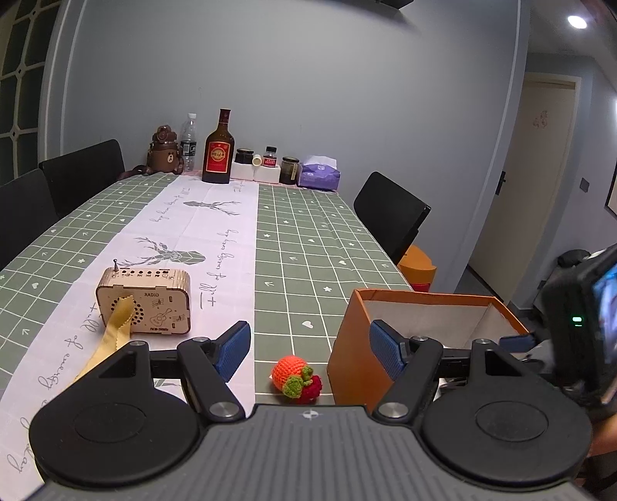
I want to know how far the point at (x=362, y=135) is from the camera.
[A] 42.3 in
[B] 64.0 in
A
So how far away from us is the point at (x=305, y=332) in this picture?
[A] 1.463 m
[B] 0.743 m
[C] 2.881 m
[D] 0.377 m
D
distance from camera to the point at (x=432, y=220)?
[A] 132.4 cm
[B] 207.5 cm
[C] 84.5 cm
A
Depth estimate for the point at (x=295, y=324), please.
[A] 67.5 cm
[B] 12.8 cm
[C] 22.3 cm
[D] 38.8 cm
D
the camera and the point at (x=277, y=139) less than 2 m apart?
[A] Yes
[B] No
A
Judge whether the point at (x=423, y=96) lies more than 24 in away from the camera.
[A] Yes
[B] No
A
